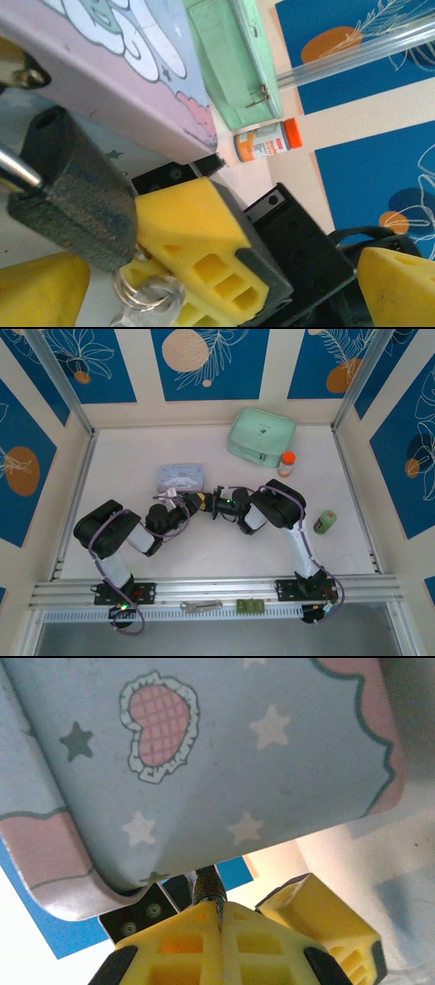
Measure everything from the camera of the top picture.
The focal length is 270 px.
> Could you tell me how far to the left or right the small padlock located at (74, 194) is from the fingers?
Left: 2.9 cm
